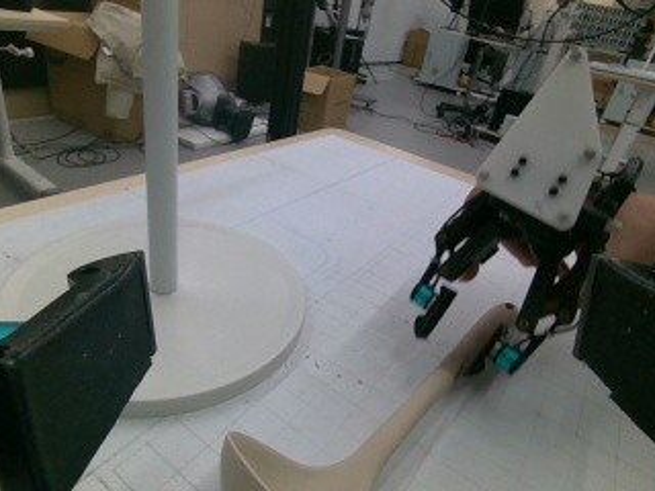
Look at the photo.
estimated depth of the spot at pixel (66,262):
1.1 feet.
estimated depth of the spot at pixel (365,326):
1.1 feet.
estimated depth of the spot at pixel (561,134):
0.8 feet.
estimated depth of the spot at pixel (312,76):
8.8 feet.
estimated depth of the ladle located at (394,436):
0.8 feet.
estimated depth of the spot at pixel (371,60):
13.7 feet.
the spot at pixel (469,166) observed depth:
8.9 feet.
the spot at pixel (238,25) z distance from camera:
9.6 feet.
